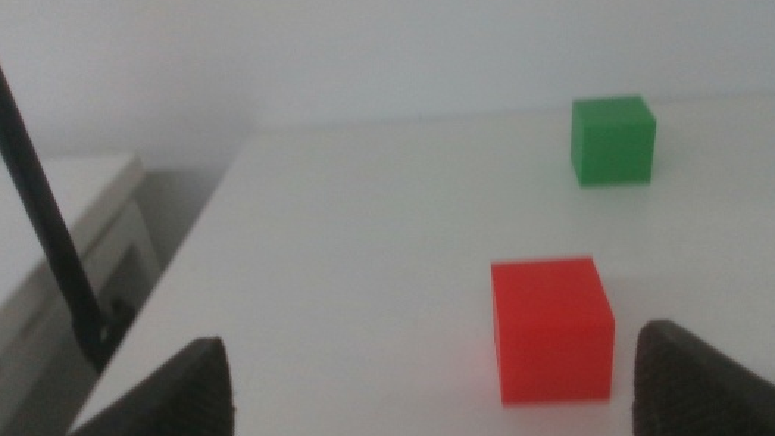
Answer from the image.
In this photo, which way must the red cube at (x=553, y=317) travel vertically to reach the green cube at (x=612, y=121): up or down? -> up
Judging by depth from the camera, is the green cube at (x=612, y=121) farther or closer than the red cube at (x=553, y=317)? -> farther
Is the red cube at (x=553, y=317) narrow enough for gripper fingers that max out at 0.04 m? -> No
Without touching the camera, which way should the green cube at (x=612, y=121) be moved sideways so that it's centred horizontally in the frame? -> left
State which way the red cube at (x=553, y=317) must move sideways for it to be horizontally centred in the photo. -> left
